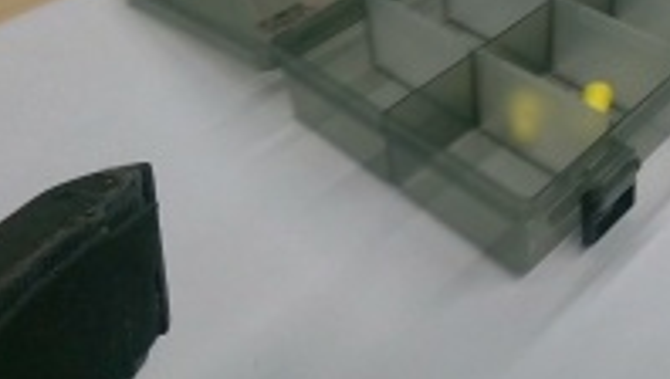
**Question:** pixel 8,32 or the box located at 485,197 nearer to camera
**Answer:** the box located at 485,197

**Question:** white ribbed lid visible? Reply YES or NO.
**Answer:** NO

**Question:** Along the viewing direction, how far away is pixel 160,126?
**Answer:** 32.9 centimeters

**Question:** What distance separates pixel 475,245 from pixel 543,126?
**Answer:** 5.0 centimeters

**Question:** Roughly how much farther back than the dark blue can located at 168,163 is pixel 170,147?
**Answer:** This image doesn't seem to have a dark blue can in it.

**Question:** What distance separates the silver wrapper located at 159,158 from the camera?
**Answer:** There isn't a silver wrapper in this view.

